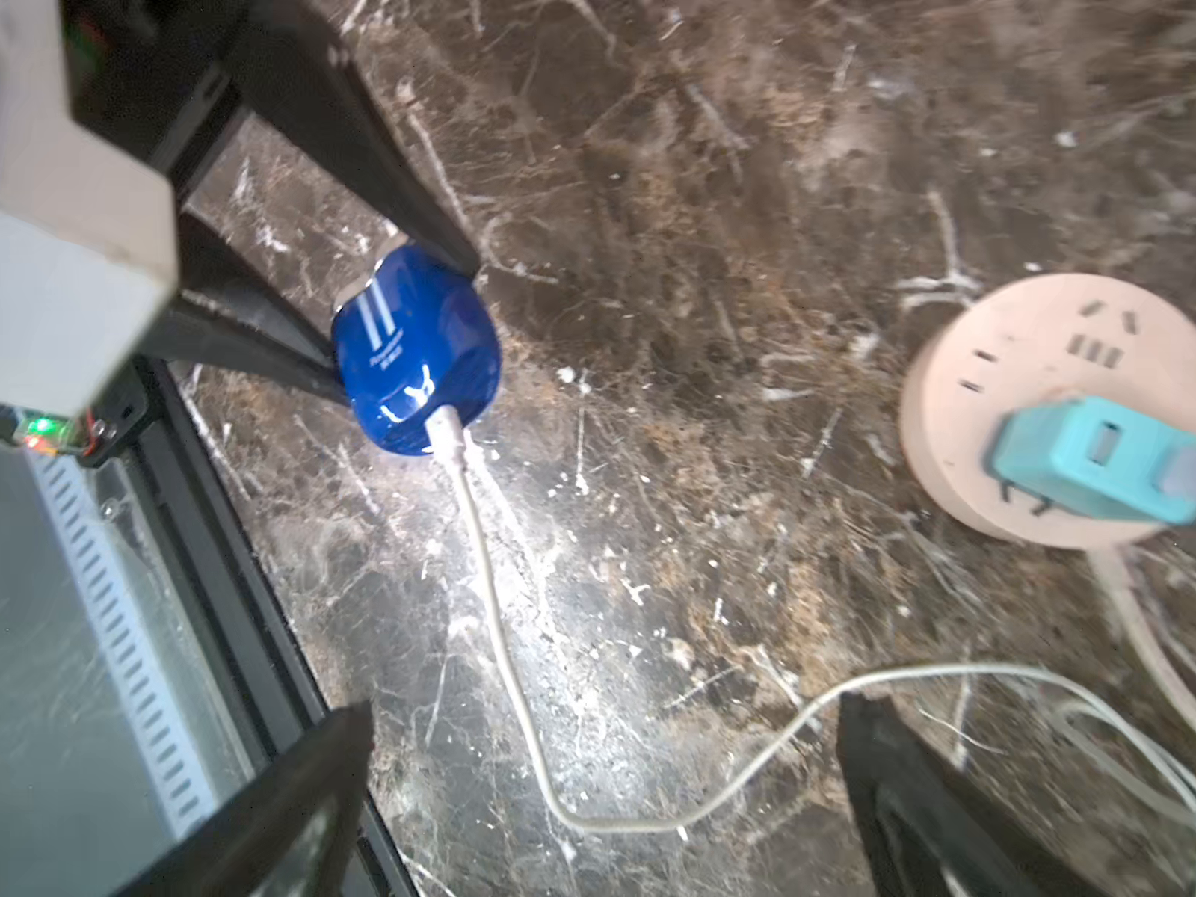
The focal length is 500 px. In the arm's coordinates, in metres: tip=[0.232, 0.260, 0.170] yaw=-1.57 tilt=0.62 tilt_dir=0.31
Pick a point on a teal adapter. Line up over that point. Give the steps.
Teal adapter: at (1083, 453)
Where the gripper would land: (675, 597)
Offset right in the picture ≈ 0.131 m
Offset up in the picture ≈ 0.057 m
Picture right, in the arm's axes = (cos(yaw), sin(yaw)) = (cos(-1.57), sin(-1.57)) = (0.001, -1.000)
Picture up, in the arm's axes = (-sin(yaw), cos(yaw)) = (1.000, 0.001)
Move = offset right × picture right + offset up × picture up = 0.131 × (0.001, -1.000) + 0.057 × (1.000, 0.001) = (0.057, -0.131) m
New position = tip + move = (0.232, 0.260) + (0.057, -0.131) = (0.289, 0.129) m
Length of the move = √(0.057² + (-0.131)²) = 0.143 m
Already lined up (within 0.02 m)? 0.143 ≥ 0.02, so no
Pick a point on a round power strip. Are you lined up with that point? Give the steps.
Round power strip: at (1058, 338)
Where the gripper would land: (675, 597)
Offset right in the picture ≈ 0.153 m
Offset up in the picture ≈ 0.104 m
Picture right, in the arm's axes = (cos(yaw), sin(yaw)) = (cos(-1.57), sin(-1.57)) = (0.001, -1.000)
Picture up, in the arm's axes = (-sin(yaw), cos(yaw)) = (1.000, 0.001)
Move = offset right × picture right + offset up × picture up = 0.153 × (0.001, -1.000) + 0.104 × (1.000, 0.001) = (0.104, -0.153) m
New position = tip + move = (0.232, 0.260) + (0.104, -0.153) = (0.336, 0.107) m
Length of the move = √(0.104² + (-0.153)²) = 0.185 m
Lined up (within 0.02 m)? 0.185 ≥ 0.02, so no
